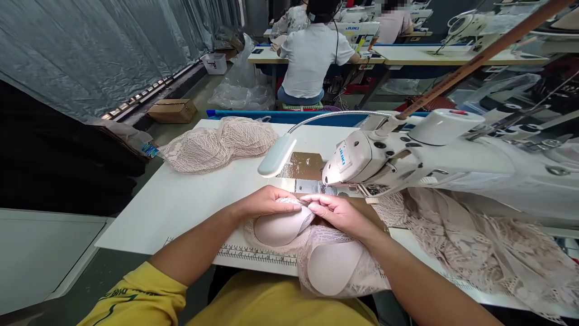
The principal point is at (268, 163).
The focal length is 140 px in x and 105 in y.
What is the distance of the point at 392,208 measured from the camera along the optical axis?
0.317m

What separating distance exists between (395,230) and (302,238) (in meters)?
0.199

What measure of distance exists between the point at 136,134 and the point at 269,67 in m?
1.437

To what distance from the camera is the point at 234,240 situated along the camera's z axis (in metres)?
0.277

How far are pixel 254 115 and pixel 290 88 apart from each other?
0.608 meters

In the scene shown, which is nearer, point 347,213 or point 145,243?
point 347,213

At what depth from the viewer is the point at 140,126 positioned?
66.04 inches

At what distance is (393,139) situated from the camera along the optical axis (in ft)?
0.560

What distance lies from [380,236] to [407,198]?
0.193 meters

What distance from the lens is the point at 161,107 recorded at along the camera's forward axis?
66.70 inches

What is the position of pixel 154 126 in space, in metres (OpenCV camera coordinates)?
(-1.390, -0.593, 1.720)

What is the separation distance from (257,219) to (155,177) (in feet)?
1.015

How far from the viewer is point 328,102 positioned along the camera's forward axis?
1.852 metres

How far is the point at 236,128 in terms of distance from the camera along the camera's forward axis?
37.9cm

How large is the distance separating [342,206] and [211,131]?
1.234ft

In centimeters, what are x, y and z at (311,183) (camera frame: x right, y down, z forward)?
(11.1, 6.9, 36.2)

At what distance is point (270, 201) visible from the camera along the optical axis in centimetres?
24.7

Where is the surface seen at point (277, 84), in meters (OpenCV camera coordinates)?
(0.091, -1.041, 1.401)

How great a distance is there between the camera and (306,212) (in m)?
0.269
